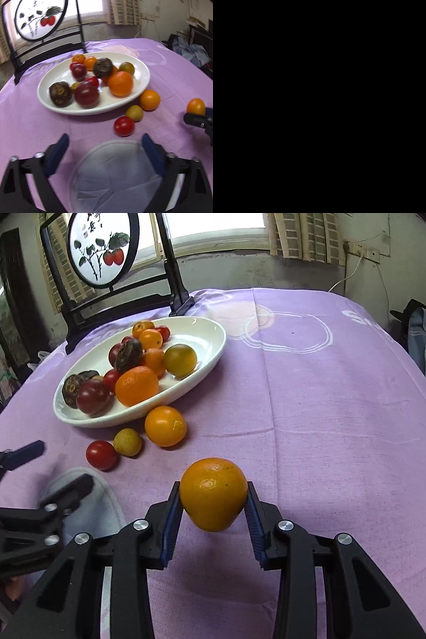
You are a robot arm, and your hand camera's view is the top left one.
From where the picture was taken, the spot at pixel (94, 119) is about 16.3 cm away.
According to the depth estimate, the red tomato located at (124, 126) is 12.8 cm from the camera.
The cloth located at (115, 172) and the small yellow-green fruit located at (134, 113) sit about 8.6 cm from each other.
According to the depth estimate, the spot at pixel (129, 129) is 12.8 cm from the camera.
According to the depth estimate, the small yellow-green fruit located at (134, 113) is 14.3 cm from the camera.
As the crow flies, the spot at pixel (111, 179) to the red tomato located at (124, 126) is 7.1 cm.
